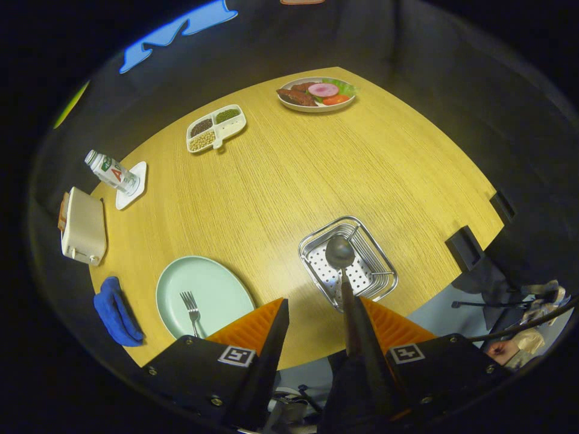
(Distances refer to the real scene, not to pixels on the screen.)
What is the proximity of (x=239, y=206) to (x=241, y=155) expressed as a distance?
135 millimetres

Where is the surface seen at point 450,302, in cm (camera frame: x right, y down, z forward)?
(106.8, 68.5, 84.9)

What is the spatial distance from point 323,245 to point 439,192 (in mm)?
250

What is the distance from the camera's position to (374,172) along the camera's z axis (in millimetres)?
318

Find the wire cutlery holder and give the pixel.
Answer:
(380, 265)

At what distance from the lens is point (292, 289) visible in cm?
26.2

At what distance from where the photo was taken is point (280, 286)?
26.6 cm

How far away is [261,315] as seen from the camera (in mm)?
118

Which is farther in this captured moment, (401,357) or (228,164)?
(228,164)

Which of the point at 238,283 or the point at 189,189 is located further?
the point at 189,189

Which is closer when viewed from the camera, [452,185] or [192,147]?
[452,185]

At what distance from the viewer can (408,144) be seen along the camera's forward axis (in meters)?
0.337

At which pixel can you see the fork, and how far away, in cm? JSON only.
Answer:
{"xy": [192, 308], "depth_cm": 26.2}

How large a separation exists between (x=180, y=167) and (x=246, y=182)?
19.9 cm

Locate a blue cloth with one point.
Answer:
(115, 312)

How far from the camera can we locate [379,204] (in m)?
0.291

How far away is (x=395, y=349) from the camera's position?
5.7 centimetres

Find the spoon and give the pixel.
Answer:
(341, 252)

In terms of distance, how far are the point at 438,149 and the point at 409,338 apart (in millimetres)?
452

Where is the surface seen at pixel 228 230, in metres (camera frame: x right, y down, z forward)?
(-0.103, 0.025, 0.314)

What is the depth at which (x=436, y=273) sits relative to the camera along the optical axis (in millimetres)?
229

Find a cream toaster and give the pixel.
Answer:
(83, 226)

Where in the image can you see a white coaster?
(141, 175)
